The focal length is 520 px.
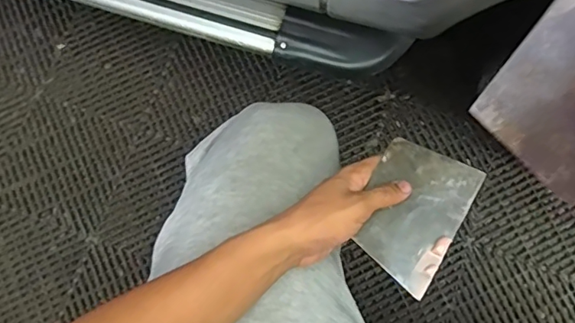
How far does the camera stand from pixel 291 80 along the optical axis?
0.93 m

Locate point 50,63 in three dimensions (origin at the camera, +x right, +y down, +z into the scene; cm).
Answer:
(-43.4, -18.1, 96.8)

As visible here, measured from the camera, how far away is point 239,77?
0.93 metres

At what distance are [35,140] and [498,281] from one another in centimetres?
83.7

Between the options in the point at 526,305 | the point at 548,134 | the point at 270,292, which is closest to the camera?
the point at 548,134

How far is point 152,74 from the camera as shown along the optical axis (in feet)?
3.12

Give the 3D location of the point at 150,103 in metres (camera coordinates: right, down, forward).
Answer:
(-0.246, -0.105, 0.940)

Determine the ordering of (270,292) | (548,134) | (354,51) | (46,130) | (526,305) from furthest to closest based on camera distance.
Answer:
(46,130) > (526,305) > (354,51) > (270,292) > (548,134)

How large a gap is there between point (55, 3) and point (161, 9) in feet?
1.40

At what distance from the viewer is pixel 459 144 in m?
0.90

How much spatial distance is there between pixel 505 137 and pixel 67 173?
81.0 cm

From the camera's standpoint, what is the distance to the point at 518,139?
299 millimetres

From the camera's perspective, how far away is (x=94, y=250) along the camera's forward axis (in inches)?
35.60

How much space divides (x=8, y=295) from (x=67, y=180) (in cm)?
20.7

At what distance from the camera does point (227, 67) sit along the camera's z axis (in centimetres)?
94.1

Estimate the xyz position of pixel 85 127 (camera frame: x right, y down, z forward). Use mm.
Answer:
(-358, -62, 938)

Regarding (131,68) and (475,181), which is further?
(131,68)

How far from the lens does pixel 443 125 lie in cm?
91.0

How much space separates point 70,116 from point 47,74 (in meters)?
0.10

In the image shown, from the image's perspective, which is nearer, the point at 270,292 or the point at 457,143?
the point at 270,292

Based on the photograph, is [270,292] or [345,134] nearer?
[270,292]

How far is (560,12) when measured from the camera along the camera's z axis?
0.919ft

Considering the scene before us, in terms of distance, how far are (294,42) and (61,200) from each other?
1.752 feet
